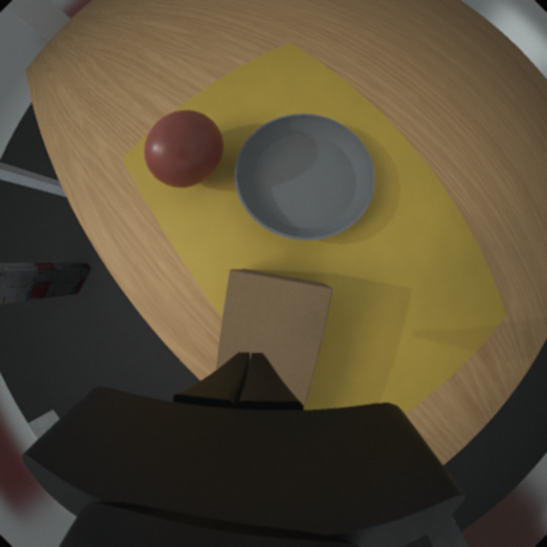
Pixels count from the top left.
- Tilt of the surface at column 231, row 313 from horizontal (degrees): 0 deg
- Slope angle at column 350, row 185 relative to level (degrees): 1 deg
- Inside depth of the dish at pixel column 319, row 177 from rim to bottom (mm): 19 mm
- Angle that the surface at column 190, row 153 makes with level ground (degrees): 51 deg
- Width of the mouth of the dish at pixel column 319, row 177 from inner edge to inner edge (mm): 121 mm
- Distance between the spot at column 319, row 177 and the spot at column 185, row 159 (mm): 122 mm
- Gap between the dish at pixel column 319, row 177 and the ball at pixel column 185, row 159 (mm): 14 mm
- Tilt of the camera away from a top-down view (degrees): 6 deg
